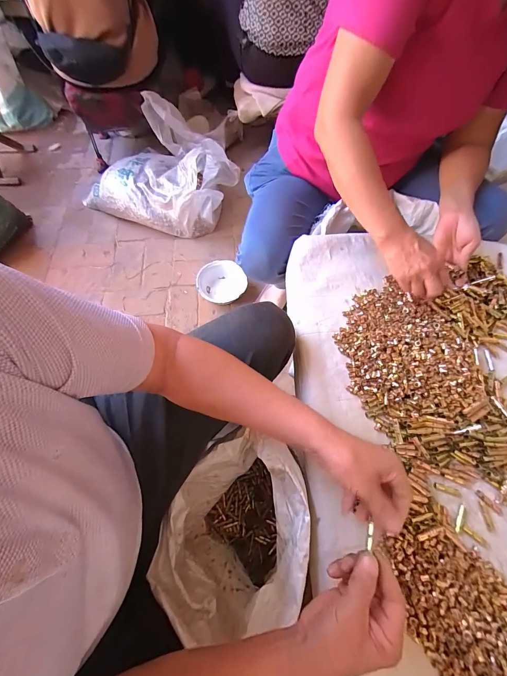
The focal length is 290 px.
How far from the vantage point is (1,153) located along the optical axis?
126.9 cm

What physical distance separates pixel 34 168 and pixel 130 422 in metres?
1.434

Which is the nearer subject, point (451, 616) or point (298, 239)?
point (451, 616)

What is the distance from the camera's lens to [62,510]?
0.812 feet

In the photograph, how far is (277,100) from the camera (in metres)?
1.118

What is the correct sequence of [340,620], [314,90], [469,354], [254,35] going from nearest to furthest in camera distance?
1. [340,620]
2. [469,354]
3. [314,90]
4. [254,35]

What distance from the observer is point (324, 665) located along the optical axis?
0.284m

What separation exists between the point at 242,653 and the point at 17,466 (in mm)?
315

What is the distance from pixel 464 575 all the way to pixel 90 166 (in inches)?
66.86

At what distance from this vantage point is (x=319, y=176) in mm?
668

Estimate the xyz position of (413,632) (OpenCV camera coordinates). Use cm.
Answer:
(21.0, 38.2, 36.9)

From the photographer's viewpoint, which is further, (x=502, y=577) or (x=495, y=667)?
(x=502, y=577)

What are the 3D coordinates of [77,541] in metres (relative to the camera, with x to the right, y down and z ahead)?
(-0.159, 0.184, 0.263)

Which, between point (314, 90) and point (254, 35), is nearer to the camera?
point (314, 90)

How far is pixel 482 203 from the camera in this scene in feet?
2.002

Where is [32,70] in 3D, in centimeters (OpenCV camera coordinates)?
(-99.2, -120.8, 133.2)

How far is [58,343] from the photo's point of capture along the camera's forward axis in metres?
0.238

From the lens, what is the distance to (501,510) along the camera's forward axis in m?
0.436

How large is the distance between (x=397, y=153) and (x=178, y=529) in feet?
2.786

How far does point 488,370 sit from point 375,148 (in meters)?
0.495

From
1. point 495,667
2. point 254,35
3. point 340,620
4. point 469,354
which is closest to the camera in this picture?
point 340,620

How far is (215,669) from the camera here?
0.304m

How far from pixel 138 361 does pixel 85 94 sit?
1203 millimetres
